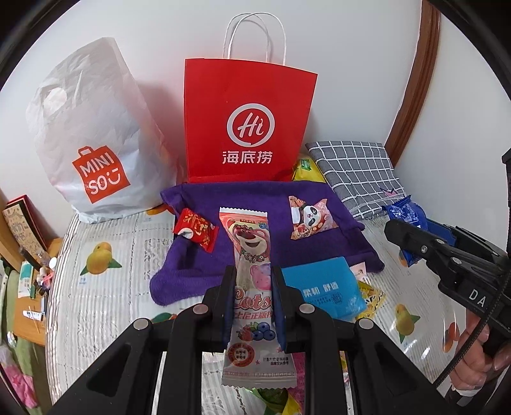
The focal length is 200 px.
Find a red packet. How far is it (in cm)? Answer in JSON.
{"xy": [192, 226], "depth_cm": 28.9}
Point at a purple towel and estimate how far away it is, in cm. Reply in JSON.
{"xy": [188, 271], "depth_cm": 24.7}
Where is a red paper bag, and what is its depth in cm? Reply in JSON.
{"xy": [247, 110], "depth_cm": 28.8}
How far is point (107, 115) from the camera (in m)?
0.182
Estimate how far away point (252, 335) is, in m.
0.084
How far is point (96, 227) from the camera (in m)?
0.299
